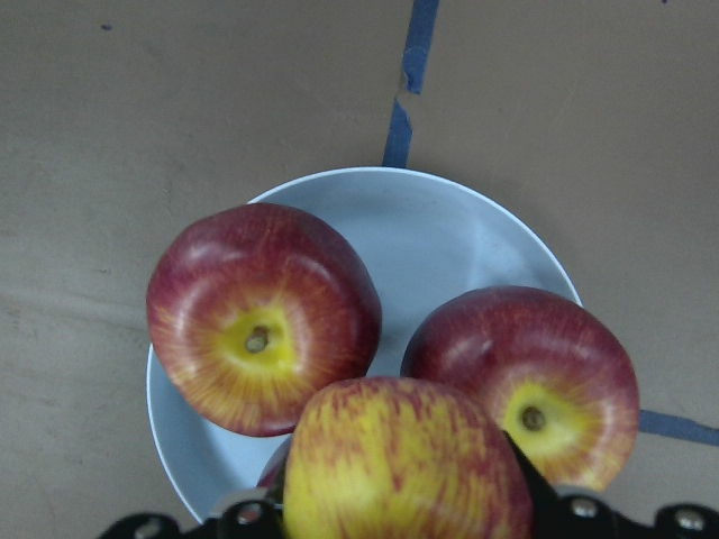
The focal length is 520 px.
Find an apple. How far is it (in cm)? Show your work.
Location: (265, 311)
Opposite edges: (172, 380), (349, 243)
Span in pixels = sqrt((349 - 172)^2 + (380 - 243)^2) = 224 px
True span ≈ 7.1 cm
Distance = focal length * true span / span in pixels = 520 * 7.1 / 224 = 16.5 cm
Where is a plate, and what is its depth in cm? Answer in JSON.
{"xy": [433, 240], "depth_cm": 21.7}
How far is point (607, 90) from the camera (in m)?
0.214
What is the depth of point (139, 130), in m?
0.221
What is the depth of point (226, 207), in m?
0.225
